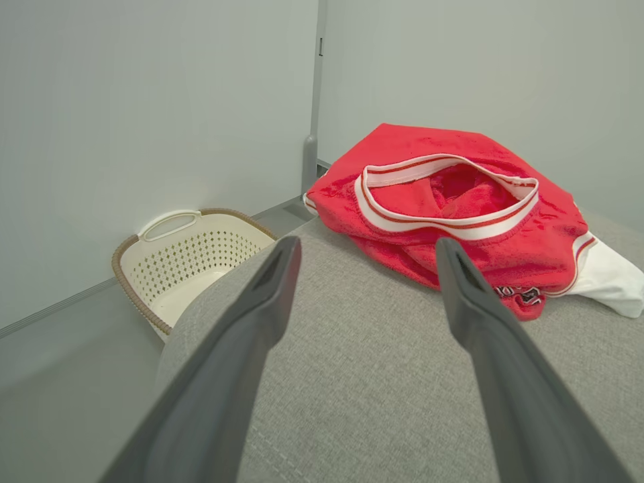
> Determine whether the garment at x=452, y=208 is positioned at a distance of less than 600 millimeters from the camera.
Yes
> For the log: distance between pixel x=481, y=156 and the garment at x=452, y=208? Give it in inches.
Just about 3.6 inches.
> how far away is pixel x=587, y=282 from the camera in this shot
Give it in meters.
Its depth is about 0.249 meters.
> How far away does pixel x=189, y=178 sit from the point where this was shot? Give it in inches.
Pixel x=189, y=178 sits about 24.3 inches away.
